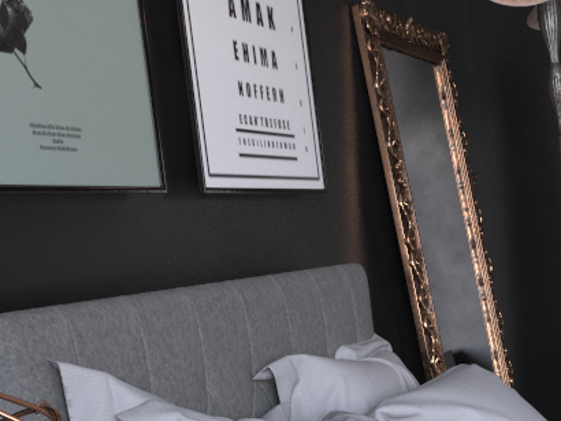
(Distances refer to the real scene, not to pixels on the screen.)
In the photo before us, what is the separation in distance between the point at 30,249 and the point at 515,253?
353cm

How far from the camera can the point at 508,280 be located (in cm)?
561

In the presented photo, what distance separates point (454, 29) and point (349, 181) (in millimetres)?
1667

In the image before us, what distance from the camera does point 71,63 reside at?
8.42 feet

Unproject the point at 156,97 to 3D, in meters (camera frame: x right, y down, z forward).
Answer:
(-0.29, -0.27, 2.96)

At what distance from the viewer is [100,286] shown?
264cm

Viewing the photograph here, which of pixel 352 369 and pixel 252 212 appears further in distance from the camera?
pixel 252 212

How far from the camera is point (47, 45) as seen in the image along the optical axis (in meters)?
2.50

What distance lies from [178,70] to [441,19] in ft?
7.95

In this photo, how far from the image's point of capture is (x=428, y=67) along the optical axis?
16.0ft

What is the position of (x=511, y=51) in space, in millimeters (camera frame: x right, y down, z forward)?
(1063, -734, 5595)

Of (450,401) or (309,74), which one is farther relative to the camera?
(309,74)

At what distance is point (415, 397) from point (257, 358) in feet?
1.27

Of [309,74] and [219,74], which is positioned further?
[309,74]

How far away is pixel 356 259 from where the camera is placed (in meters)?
4.01

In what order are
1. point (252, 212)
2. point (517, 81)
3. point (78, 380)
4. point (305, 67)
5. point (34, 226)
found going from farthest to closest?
point (517, 81), point (305, 67), point (252, 212), point (34, 226), point (78, 380)

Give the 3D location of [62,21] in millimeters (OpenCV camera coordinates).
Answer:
(-439, -381, 2558)

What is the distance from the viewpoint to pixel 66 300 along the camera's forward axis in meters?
2.52

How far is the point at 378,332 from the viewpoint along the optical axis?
411cm

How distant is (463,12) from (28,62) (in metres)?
3.50

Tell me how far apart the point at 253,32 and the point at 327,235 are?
739mm

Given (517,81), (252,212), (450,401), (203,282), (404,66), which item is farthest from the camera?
(517,81)

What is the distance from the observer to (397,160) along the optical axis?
4.25 metres
